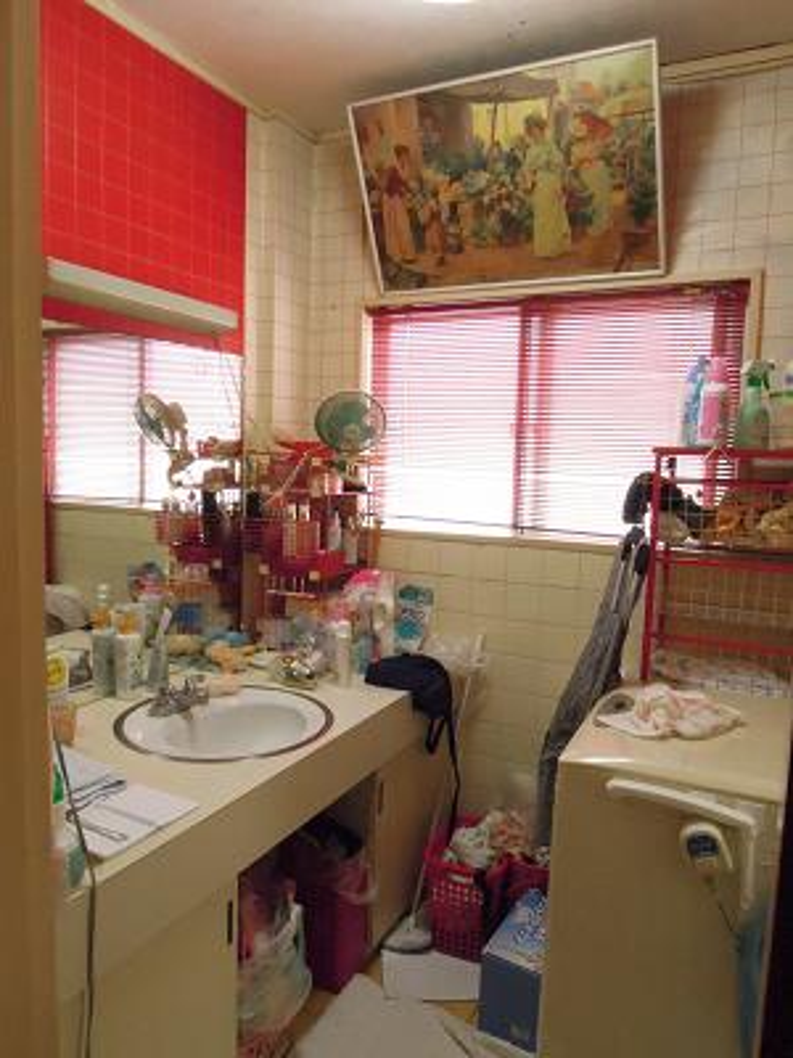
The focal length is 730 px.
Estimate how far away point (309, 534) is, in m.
2.243
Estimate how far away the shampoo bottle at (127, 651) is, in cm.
188.6
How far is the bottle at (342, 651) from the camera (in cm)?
204.4
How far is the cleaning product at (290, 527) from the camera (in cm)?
230.0
